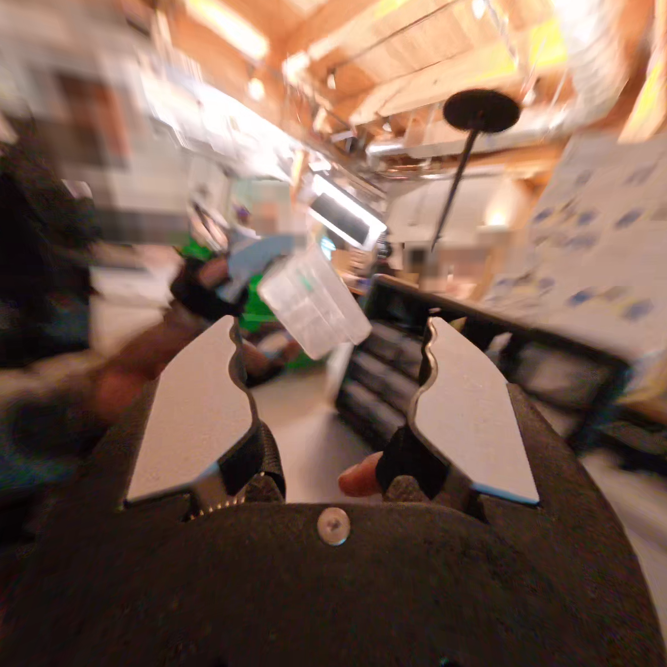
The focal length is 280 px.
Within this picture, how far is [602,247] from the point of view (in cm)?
50.1

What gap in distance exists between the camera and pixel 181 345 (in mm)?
199

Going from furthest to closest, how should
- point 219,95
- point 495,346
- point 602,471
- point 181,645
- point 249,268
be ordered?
point 219,95
point 602,471
point 495,346
point 249,268
point 181,645

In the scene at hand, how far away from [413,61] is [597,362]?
4708mm

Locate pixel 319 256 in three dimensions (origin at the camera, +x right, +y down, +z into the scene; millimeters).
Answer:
(-7, -39, 142)

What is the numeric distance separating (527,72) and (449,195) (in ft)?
6.568

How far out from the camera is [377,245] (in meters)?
1.046

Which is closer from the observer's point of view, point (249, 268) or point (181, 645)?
point (181, 645)

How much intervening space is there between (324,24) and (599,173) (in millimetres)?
3851

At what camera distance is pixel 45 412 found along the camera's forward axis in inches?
7.25

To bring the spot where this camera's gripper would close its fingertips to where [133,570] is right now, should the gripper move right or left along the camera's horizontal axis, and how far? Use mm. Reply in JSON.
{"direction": "left", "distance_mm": 32}

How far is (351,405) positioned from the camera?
40.7cm

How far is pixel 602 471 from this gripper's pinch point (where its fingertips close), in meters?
0.685

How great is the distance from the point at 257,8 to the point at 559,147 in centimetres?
404.5

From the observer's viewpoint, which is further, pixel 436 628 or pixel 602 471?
pixel 602 471

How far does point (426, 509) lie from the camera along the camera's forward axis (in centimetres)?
5.3

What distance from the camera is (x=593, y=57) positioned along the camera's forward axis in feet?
6.177

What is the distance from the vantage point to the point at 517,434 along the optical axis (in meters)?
0.072

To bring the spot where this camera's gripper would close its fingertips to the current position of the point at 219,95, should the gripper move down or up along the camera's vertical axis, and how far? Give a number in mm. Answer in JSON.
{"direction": "up", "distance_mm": 3290}

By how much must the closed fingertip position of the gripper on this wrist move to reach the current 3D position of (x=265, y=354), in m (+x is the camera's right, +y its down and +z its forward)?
(-0.050, 0.024, 0.059)

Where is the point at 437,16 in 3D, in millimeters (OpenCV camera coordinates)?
(1028, -3146, 2774)

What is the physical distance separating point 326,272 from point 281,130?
17.801ft

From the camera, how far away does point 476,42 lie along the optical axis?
9.612 feet

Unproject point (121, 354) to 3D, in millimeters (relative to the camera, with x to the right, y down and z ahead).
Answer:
(-143, 14, 188)

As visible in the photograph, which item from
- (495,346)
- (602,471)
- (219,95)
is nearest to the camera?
(495,346)

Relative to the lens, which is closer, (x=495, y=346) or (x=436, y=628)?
(x=436, y=628)

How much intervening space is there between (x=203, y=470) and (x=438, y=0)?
13.747 feet
